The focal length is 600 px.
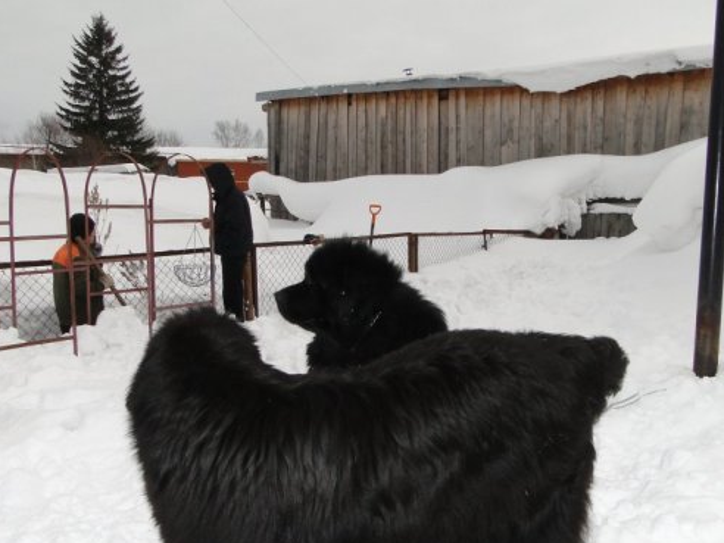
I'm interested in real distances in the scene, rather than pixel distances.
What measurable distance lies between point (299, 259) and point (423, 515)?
7.66 metres

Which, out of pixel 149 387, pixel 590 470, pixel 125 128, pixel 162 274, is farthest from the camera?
pixel 125 128

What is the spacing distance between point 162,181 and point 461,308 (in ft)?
28.2

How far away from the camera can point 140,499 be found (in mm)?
3100

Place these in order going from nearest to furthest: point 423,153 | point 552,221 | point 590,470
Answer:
1. point 590,470
2. point 552,221
3. point 423,153

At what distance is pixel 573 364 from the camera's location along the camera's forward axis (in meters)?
2.05

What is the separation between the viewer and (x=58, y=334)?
22.3 ft

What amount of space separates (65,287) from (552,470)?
6182 mm

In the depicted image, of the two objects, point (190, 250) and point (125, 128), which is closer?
point (190, 250)

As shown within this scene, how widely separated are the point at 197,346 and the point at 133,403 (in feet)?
0.88

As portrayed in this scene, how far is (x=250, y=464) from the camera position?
160cm

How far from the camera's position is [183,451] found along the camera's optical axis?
5.31ft

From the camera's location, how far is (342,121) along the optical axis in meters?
14.6

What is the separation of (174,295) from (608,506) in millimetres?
6616

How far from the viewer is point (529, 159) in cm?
1274

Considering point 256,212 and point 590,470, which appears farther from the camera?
point 256,212

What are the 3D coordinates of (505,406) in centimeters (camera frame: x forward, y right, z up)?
(179, 44, -41)

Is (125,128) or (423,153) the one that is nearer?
(423,153)

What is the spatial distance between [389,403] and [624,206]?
1082 cm

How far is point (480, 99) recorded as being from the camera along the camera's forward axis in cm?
1308

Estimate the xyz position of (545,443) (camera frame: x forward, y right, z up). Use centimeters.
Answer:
(185, 58, -55)

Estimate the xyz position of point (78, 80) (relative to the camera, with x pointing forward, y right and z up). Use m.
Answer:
(34.25, -15.85, 10.67)

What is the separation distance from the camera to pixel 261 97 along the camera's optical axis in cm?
1555
